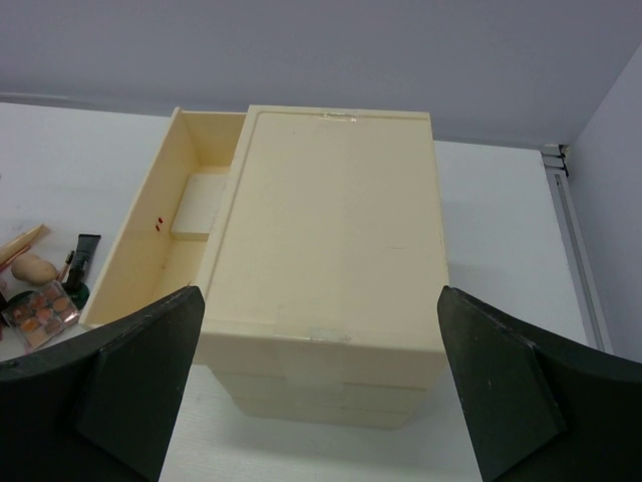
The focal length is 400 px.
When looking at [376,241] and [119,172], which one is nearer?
[376,241]

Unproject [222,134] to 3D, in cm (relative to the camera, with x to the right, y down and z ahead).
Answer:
(-9.3, -10.3, 38.5)

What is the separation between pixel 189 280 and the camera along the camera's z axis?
0.328m

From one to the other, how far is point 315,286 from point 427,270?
2.98 inches

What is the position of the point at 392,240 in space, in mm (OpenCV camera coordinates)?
(53, 1, 279)

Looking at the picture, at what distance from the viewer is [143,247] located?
31.6cm

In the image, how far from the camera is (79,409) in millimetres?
75

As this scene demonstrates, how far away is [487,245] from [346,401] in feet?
1.102

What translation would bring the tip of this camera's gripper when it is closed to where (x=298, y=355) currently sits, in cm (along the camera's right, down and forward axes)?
(-1.2, 5.5, 10.8)

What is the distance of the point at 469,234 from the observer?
572mm

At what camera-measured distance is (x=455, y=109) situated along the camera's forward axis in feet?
2.191

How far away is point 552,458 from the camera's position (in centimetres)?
7.5

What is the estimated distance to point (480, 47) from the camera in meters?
0.575

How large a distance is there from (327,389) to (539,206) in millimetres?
471

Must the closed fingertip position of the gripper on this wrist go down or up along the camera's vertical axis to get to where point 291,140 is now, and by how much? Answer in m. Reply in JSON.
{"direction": "up", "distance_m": 0.107}

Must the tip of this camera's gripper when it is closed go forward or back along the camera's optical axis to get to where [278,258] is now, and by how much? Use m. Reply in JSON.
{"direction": "forward", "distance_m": 0.124}

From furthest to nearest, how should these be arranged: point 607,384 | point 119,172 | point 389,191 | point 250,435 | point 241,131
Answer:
point 119,172 > point 250,435 > point 241,131 > point 389,191 > point 607,384

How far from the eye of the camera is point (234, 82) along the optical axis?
0.694 m

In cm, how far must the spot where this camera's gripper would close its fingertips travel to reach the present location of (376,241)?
13.7

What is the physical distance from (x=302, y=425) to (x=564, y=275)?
397mm

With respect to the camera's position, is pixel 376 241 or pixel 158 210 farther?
pixel 158 210

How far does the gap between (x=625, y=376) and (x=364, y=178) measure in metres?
0.261

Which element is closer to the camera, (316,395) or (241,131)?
(316,395)

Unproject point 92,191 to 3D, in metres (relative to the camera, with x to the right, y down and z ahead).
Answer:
(-0.362, -0.078, 0.631)

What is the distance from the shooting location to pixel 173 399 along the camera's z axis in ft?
0.395

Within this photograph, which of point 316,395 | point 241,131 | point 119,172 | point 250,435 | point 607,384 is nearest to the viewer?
point 607,384

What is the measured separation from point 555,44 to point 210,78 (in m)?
0.547
